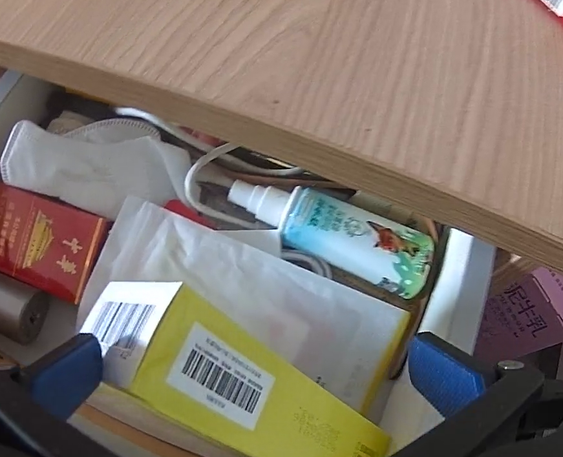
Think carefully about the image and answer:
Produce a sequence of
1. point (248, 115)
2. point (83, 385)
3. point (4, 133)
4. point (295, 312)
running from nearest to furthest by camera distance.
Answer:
point (83, 385) → point (248, 115) → point (295, 312) → point (4, 133)

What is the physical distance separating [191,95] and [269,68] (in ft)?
0.113

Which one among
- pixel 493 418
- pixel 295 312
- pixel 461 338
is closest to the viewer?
pixel 493 418

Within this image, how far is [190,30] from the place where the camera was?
199 mm

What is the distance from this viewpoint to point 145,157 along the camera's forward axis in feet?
0.920

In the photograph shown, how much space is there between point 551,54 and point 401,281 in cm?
15.9

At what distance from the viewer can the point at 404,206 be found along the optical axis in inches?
7.79

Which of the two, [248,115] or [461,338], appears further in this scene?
[461,338]

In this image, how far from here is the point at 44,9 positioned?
0.201 metres

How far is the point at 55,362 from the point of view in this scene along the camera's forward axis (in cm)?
10.1

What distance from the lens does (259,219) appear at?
300mm

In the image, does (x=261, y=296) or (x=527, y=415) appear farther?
(x=261, y=296)

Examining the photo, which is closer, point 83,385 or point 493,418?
point 493,418

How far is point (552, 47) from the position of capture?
0.221 m

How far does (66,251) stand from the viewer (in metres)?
0.275

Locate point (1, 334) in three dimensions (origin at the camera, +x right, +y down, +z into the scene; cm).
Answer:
(-17.5, 6.8, 26.1)

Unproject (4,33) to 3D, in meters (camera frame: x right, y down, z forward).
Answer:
(-0.135, -0.096, 0.194)

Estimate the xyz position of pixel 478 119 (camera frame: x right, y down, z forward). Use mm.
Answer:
(86, -47, 193)

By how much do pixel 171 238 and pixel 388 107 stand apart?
0.136 meters

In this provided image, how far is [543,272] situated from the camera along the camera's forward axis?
0.553 meters

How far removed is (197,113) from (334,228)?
12.3 cm

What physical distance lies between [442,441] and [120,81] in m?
0.184

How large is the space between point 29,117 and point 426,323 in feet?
0.943
